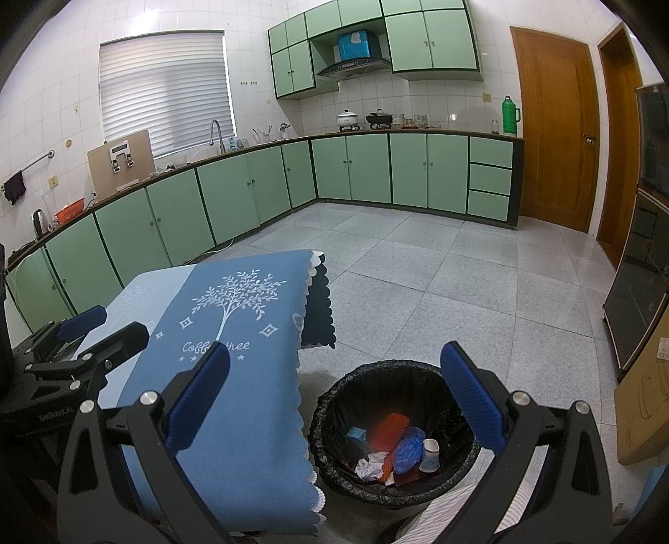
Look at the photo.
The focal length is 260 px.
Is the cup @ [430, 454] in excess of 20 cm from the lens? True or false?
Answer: true
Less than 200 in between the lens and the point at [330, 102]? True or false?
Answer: true
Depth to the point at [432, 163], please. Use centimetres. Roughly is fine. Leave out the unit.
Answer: 195
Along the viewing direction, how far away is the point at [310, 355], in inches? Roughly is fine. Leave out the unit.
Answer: 40
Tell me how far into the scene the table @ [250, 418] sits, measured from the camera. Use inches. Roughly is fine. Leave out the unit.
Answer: 10
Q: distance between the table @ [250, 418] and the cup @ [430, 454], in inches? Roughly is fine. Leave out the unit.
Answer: 18
